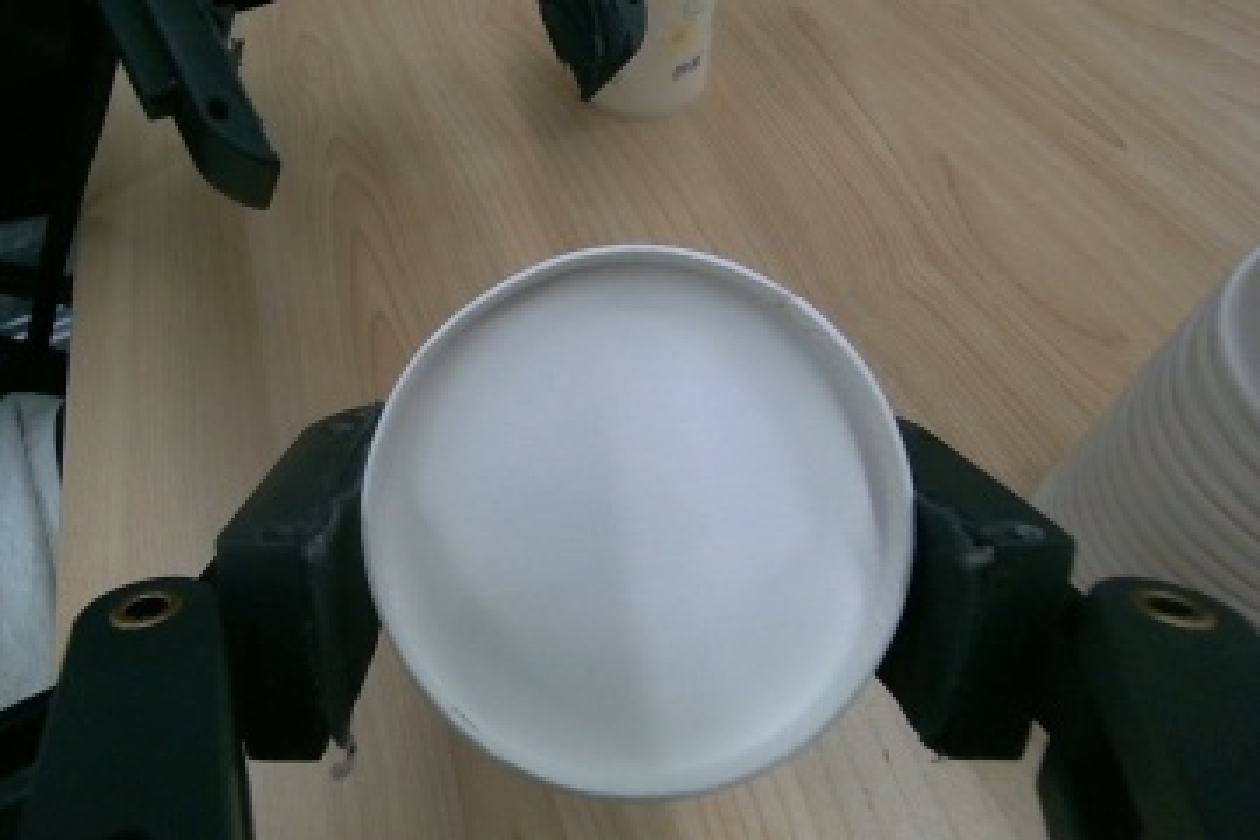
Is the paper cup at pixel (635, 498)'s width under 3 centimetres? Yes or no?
no
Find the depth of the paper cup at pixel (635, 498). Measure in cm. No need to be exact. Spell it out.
eight centimetres
